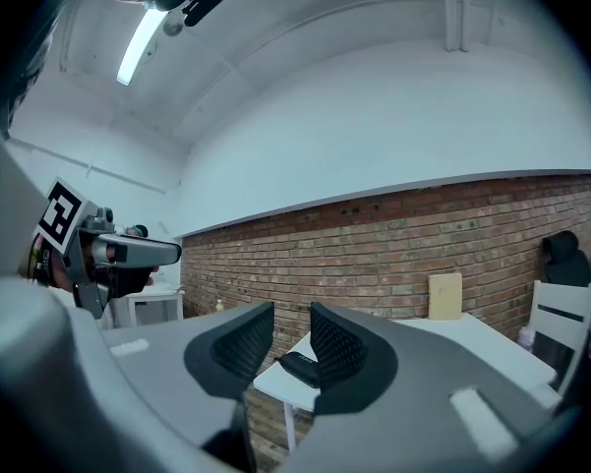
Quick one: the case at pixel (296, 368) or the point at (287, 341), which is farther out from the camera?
the point at (287, 341)

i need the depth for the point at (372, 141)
27.2 inches

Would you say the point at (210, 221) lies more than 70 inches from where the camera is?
no

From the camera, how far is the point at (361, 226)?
31.8 inches

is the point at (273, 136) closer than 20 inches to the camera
no

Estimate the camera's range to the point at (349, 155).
29.3 inches

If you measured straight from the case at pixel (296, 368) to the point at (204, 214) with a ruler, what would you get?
61.5 inches

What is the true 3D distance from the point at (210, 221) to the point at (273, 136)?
38.1 inches

